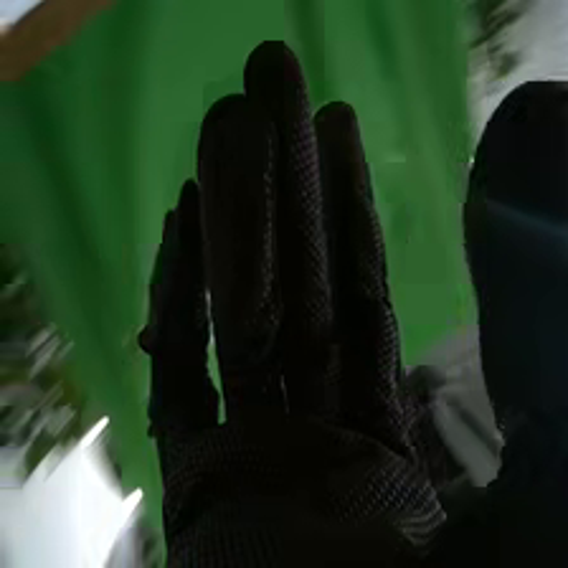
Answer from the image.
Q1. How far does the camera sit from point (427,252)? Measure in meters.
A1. 1.329

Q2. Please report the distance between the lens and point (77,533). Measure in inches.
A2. 105.3

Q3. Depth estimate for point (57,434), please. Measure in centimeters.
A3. 236.0

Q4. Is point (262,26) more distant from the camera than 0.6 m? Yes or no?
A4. yes

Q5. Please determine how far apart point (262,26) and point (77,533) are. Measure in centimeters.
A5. 308.3

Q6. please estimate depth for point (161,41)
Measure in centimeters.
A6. 109.8

